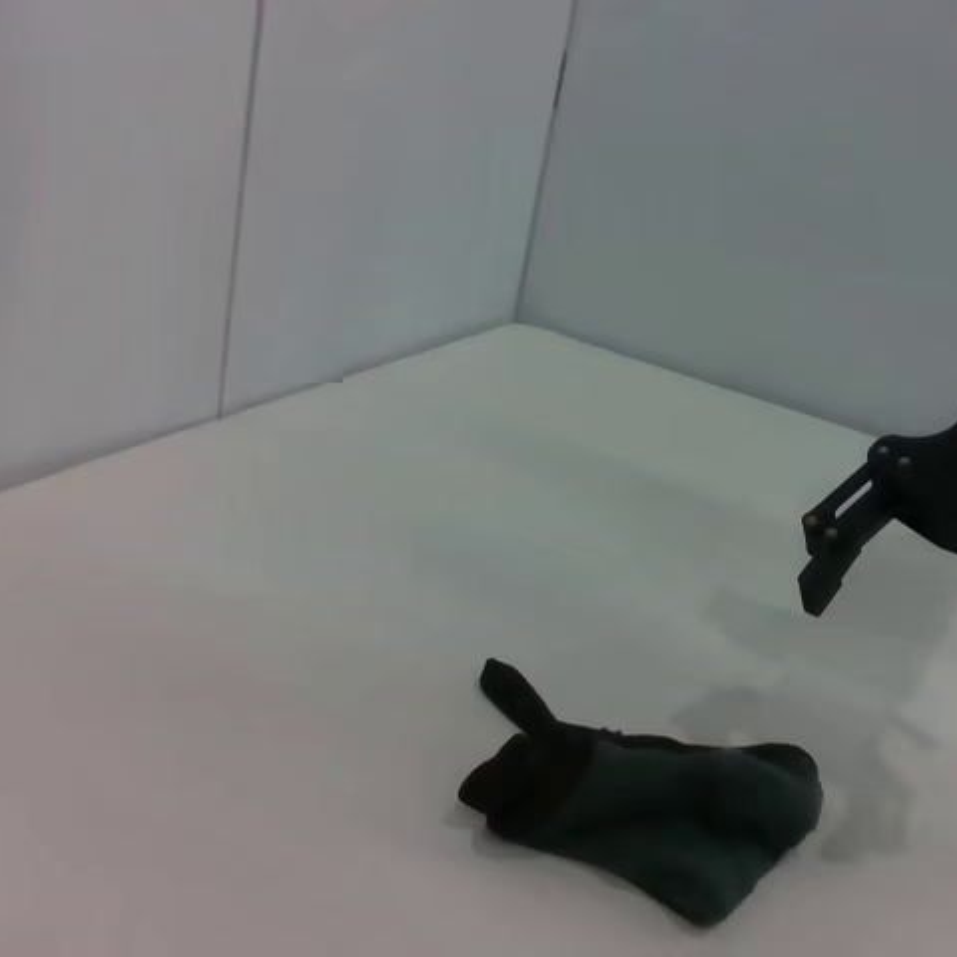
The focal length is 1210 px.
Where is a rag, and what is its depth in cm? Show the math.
Position in the image: (638, 800)
Edges: (484, 761), (791, 849)
Apparent span = √((791 - 484)² + (849 - 761)²) = 319 px
Physical span ≈ 11.5 cm
Depth = focal length × physical span / apparent span = 1210 × 11.5 / 319 = 43.6 cm
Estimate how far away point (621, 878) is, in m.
0.423
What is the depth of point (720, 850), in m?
0.425
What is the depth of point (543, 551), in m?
0.645
